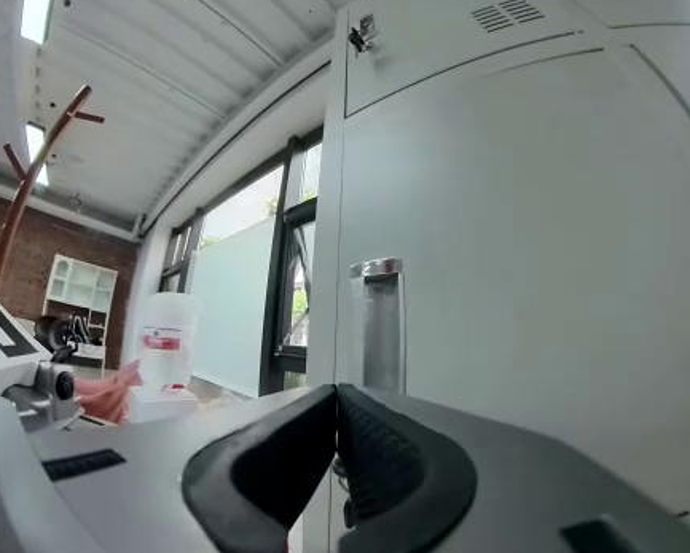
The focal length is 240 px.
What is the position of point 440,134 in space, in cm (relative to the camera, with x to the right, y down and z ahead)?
(7.6, -11.1, 16.6)

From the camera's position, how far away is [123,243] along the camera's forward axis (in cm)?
302.9

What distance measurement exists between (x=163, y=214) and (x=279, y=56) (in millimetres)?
2636

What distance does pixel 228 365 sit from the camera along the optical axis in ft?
5.19

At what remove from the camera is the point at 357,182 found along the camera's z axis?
205 millimetres

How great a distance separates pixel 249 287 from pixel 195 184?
4.792 ft

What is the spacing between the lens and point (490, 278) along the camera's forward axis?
0.13 m

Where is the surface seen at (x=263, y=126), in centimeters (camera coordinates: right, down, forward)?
(-59.2, -110.1, 152.8)

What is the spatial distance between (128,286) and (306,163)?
11.850 feet

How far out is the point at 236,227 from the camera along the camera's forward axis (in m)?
2.03

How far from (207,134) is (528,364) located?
2614 millimetres

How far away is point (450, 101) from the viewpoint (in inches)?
6.54

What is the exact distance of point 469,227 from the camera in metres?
0.14

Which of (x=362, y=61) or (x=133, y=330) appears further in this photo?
(x=133, y=330)

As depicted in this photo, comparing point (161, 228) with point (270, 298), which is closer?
point (270, 298)

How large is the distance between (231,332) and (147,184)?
2440 mm

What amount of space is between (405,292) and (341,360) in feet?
0.23

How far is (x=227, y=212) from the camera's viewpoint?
88.79 inches

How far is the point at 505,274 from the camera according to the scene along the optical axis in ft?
0.40

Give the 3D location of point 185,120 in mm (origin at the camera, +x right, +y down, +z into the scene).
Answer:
(-1413, -1388, 1649)

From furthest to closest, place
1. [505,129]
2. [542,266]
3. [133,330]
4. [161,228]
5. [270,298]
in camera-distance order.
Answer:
[161,228] → [133,330] → [270,298] → [505,129] → [542,266]

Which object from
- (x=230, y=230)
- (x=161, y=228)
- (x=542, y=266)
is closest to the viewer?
(x=542, y=266)

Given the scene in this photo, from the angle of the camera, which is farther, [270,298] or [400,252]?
[270,298]
